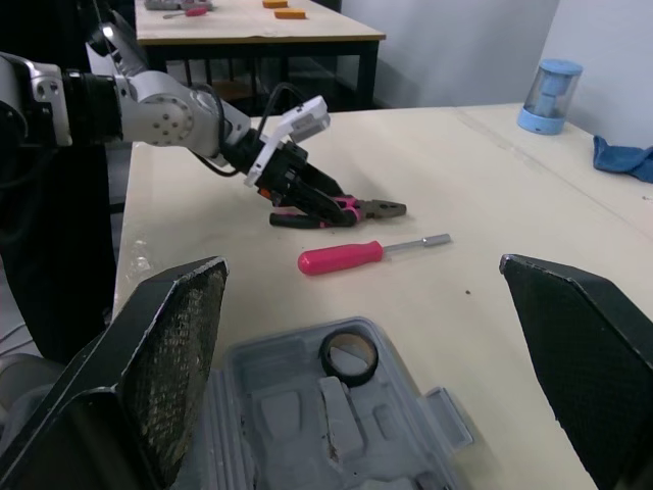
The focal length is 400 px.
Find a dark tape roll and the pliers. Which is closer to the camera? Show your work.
Dark tape roll: pixel (345, 336), depth ≈ 30.7 cm
Pliers: pixel (357, 209), depth ≈ 44.3 cm
Compare the depths: 30.7 < 44.3
Closer to the camera: dark tape roll
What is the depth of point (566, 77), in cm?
62.5
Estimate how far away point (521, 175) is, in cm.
55.5
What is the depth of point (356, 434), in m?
0.250
